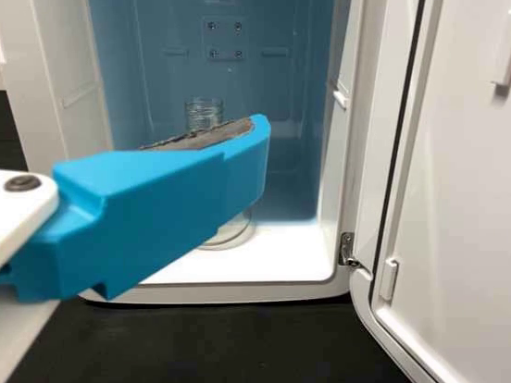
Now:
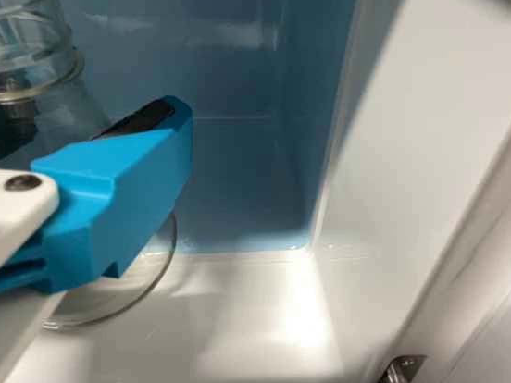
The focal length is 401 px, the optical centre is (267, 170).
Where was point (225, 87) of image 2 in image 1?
[273, 154]
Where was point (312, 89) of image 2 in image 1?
[316, 147]
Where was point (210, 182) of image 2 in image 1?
[267, 201]
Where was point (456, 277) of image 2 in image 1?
[353, 190]
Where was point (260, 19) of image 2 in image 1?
[292, 119]
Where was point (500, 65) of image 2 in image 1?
[347, 125]
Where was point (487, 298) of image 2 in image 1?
[360, 193]
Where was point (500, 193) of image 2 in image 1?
[354, 157]
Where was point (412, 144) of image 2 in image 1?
[339, 152]
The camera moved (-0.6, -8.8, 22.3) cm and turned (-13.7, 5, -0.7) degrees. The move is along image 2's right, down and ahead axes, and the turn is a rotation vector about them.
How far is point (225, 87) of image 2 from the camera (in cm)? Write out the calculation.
Match in image 1: (273, 154)
Lens distortion: small
With the camera's turn undone = (273, 154) rotated by (13.7, -5, 0.7) degrees = (238, 55)
Disparity in y = 55 − 87 = -32 px
Pixels from centre = 55 − 170 = -115 px
Depth = (focal length × move down − pixels from centre × move ahead) / disparity = (401 × (-8.8) − (-115) × 22.3) / (-32) = (-3528.8 − (-2564.5)) / (-32) = -964.3 / (-32) = 30.1 cm
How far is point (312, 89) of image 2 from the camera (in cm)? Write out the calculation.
Match in image 1: (316, 147)
Lens distortion: small
With the camera's turn undone = (316, 147) rotated by (13.7, -5, 0.7) degrees = (283, 48)
Disparity in y = 48 − 89 = -41 px
Pixels from centre = 48 − 170 = -122 px
Depth = (focal length × move down − pixels from centre × move ahead) / disparity = (401 × (-8.8) − (-122) × 22.3) / (-41) = (-3528.8 − (-2720.6)) / (-41) = -808.2 / (-41) = 19.7 cm
